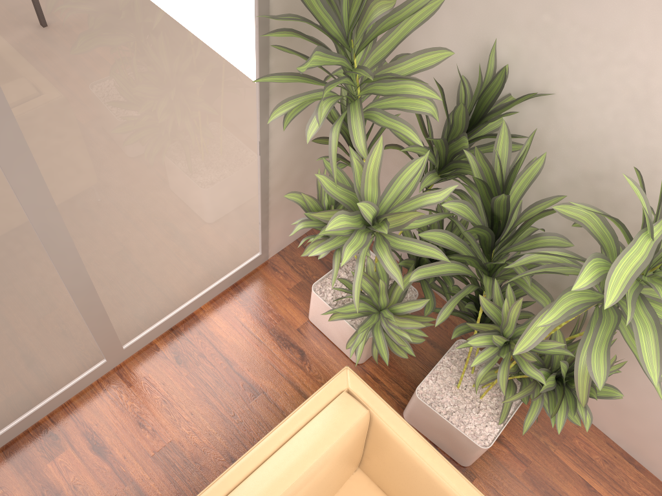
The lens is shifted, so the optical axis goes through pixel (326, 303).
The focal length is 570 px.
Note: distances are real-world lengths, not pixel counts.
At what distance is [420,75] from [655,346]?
1.66 m

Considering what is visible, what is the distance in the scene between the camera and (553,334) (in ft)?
6.97

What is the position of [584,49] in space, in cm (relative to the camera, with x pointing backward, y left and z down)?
(-194, -88, -87)

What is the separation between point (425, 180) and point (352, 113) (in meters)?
0.51

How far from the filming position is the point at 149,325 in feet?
9.63

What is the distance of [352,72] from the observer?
1.66 m

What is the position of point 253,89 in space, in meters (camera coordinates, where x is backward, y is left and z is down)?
(-2.31, 0.30, -0.87)

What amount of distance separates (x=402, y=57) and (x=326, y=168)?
1.47 feet

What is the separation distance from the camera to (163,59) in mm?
1897

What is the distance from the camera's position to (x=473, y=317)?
2.61 metres

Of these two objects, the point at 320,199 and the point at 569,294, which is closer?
the point at 569,294

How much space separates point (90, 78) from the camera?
5.72 ft

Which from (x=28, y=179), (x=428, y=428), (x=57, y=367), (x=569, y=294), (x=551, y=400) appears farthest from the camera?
(x=428, y=428)

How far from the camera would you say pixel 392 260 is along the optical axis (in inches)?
76.6

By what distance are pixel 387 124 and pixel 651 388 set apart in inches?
69.6

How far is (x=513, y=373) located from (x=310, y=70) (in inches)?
63.1

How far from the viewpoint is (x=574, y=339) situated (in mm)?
2509

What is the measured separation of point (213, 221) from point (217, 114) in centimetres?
60

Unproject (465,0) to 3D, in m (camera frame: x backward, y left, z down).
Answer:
(-2.16, -0.53, -1.15)

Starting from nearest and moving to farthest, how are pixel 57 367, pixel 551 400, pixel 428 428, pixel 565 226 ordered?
pixel 551 400 < pixel 565 226 < pixel 57 367 < pixel 428 428

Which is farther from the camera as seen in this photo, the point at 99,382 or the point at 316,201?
the point at 99,382

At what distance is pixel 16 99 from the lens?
5.31 feet

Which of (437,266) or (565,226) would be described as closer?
(437,266)
